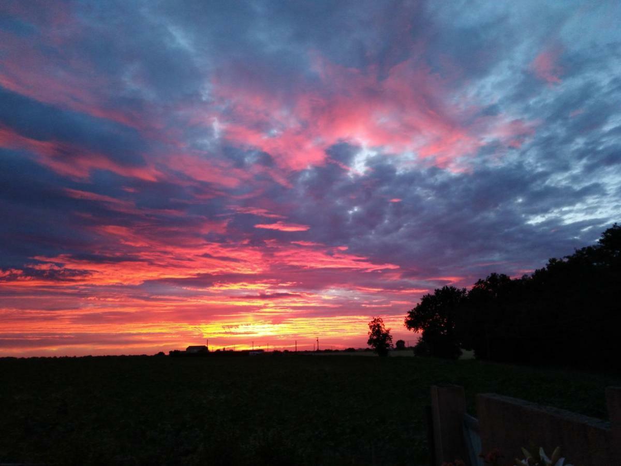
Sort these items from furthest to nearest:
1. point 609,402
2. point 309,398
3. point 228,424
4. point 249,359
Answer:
point 249,359
point 309,398
point 228,424
point 609,402

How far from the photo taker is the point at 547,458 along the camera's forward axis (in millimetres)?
3135

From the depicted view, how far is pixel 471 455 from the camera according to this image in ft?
17.7

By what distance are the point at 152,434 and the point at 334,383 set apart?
17.9m

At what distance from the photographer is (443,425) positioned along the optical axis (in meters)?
5.59

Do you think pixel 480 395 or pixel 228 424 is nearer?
pixel 480 395

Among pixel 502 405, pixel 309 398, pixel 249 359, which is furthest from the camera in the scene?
pixel 249 359

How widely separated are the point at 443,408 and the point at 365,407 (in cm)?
1742

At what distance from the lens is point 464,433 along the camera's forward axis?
5.55 m

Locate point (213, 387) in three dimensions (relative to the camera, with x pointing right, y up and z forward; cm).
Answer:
(-652, -1039, 3102)

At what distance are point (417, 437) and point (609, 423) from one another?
13.1 m

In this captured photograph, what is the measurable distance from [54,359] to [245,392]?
4647 cm

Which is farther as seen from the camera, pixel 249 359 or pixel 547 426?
pixel 249 359

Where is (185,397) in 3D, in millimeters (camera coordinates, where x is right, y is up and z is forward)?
(-7163, -9378, 26219)

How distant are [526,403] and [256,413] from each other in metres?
18.1

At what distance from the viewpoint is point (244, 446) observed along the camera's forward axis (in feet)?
35.3

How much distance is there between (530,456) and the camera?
3119 mm

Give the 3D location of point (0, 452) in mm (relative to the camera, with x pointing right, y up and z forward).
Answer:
(-9418, -6653, 13945)

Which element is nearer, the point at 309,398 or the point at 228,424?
the point at 228,424

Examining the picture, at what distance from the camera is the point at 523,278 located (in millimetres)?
74188

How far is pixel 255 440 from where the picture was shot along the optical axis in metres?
9.27

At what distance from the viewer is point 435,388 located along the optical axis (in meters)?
5.88

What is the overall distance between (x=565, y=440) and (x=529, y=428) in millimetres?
519
